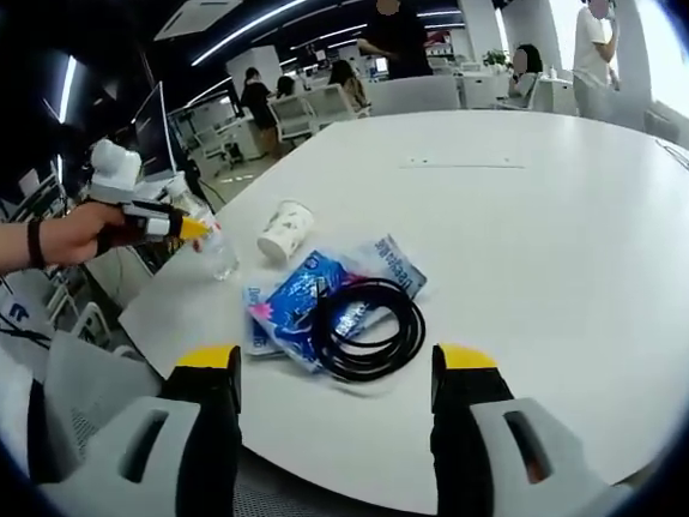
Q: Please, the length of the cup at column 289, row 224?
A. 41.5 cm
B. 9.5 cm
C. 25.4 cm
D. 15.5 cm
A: B.
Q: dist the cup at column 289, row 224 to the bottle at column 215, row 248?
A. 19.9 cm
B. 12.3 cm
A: B.
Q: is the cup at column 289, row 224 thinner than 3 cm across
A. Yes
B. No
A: B.
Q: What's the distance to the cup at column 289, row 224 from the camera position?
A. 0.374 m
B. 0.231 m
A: A.
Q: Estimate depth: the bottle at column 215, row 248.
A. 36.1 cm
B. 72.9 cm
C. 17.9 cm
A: A.
